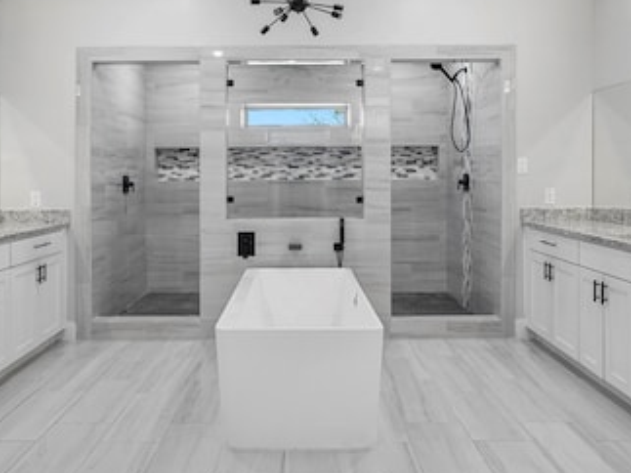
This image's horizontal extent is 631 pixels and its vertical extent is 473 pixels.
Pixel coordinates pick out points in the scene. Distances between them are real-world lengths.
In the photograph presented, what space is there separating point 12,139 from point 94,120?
65cm

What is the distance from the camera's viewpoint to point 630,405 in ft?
11.3

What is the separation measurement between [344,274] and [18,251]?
88.0 inches

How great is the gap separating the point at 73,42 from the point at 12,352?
7.79 feet

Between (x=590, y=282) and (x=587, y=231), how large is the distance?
0.39m

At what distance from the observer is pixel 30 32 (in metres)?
4.53

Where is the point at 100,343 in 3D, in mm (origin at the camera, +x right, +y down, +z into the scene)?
(-1671, 804, 4716)

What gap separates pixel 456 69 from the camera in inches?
227

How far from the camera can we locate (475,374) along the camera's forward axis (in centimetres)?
403

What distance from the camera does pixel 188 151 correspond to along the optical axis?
6.28 m

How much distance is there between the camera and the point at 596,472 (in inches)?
109

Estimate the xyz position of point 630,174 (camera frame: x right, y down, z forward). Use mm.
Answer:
(2235, -455, 4300)

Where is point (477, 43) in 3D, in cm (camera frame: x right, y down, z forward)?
(129, -154, 464)

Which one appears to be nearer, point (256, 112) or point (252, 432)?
point (252, 432)

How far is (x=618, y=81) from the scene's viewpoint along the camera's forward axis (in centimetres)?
439

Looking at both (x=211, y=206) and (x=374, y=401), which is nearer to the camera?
(x=374, y=401)

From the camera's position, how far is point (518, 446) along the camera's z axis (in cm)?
300

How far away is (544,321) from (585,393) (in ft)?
2.66

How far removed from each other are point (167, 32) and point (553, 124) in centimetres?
316

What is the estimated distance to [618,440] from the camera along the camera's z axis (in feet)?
10.2

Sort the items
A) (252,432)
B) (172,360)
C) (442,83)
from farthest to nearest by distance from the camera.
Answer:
1. (442,83)
2. (172,360)
3. (252,432)

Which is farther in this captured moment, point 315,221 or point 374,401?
point 315,221

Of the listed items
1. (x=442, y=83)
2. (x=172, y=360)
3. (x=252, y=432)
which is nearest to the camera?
(x=252, y=432)
